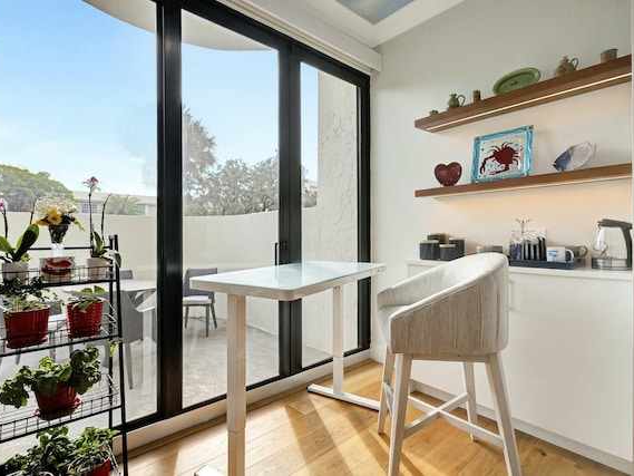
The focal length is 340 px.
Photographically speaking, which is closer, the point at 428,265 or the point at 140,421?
the point at 140,421

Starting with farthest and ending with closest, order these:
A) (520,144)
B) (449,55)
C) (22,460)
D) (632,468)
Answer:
(449,55) → (520,144) → (632,468) → (22,460)

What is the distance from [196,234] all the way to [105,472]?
1155mm

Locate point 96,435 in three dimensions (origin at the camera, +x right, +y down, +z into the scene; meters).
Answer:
(-0.88, 0.78, 1.33)

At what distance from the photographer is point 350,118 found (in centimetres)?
297

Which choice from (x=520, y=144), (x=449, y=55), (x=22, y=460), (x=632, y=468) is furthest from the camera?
(x=449, y=55)

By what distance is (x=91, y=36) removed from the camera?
64.5 inches

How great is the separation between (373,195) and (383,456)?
6.33 ft

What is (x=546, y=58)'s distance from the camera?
201cm

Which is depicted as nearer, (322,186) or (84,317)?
(84,317)

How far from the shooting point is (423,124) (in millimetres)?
2360

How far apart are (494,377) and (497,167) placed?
1.28 meters

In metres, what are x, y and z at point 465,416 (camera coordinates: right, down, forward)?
(0.89, 1.07, 2.08)

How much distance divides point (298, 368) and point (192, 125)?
1785 millimetres

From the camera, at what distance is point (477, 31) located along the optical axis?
2.31 m

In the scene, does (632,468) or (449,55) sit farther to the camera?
(449,55)

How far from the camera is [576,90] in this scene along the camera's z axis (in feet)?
5.97

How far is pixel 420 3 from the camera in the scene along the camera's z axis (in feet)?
8.07

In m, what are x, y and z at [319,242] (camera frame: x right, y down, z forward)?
(0.02, 0.04, 2.72)

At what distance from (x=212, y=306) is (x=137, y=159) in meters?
0.93

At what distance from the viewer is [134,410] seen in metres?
1.74

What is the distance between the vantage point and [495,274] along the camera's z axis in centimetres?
145

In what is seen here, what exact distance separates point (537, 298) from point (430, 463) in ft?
3.19
